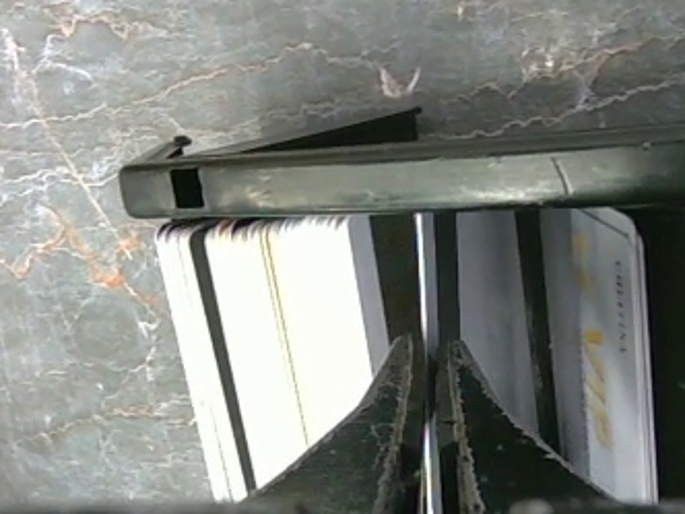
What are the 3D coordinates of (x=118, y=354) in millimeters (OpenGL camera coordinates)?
(-77, -34, -294)

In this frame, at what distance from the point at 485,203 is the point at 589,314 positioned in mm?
59

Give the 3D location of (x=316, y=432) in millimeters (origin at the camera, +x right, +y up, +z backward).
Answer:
(-5, -38, -176)

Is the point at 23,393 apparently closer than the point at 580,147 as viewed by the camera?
No

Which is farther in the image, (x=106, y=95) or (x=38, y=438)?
(x=38, y=438)

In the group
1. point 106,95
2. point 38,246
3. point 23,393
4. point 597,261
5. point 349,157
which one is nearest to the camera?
point 349,157

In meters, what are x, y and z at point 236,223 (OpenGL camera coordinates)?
(-0.022, 0.007, -0.173)

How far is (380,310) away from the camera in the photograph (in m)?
0.162

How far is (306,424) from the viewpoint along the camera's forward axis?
17.7cm

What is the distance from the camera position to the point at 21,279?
31.2 centimetres

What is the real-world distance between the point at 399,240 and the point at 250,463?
66 mm

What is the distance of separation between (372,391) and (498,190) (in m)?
0.034

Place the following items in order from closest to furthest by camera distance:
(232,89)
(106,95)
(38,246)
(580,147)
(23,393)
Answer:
1. (580,147)
2. (232,89)
3. (106,95)
4. (38,246)
5. (23,393)

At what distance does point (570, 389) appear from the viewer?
17.4cm

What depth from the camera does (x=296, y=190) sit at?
0.131m

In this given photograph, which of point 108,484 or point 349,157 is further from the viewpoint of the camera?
point 108,484

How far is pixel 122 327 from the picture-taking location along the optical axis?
289mm

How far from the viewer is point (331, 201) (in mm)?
128

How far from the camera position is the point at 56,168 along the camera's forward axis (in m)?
0.285

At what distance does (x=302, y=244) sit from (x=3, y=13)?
171 mm

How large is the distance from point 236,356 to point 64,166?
132 mm

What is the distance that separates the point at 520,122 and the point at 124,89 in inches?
5.10

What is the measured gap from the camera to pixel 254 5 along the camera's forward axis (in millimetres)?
221
